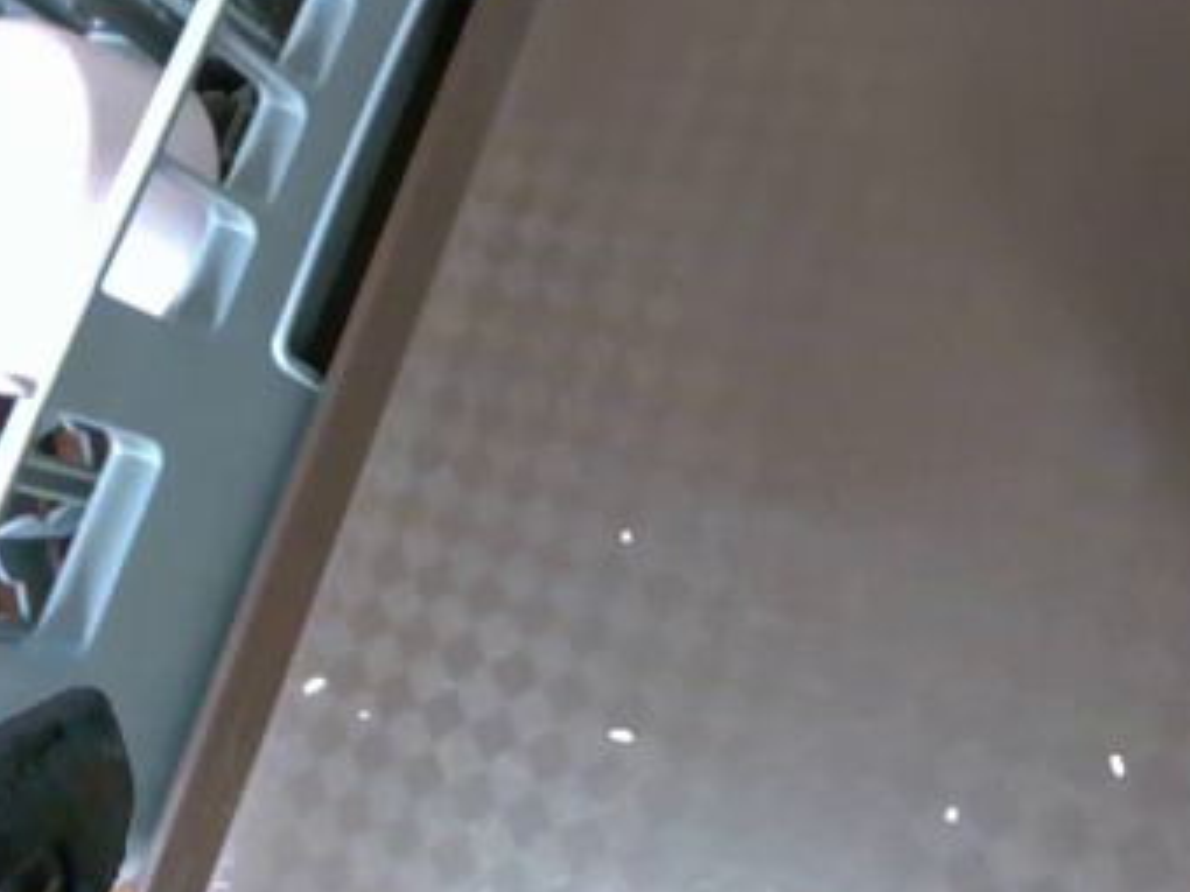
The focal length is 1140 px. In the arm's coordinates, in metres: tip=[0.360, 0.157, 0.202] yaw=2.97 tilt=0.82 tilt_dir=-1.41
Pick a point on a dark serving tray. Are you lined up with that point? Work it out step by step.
Dark serving tray: at (880, 456)
Spot straight below the gripper: (953, 780)
Gap right in the image ≈ -0.013 m
Gap up in the image ≈ 0.082 m
Image right, in the arm's axes = (cos(yaw), sin(yaw)) = (cos(2.97), sin(2.97)) = (-0.985, 0.171)
Image up, in the arm's axes = (-sin(yaw), cos(yaw)) = (-0.171, -0.985)
Move = gap right · image right + gap up · image up = -0.013 · (-0.985, 0.171) + 0.082 · (-0.171, -0.985) = (-0.001, -0.083) m
Goal = tip + move = (0.360, 0.157) + (-0.001, -0.083) = (0.359, 0.074) m
Length of the move = √((-0.001)² + (-0.083)²) = 0.083 m
Lined up (within 0.02 m)? 0.083 ≥ 0.02, so no
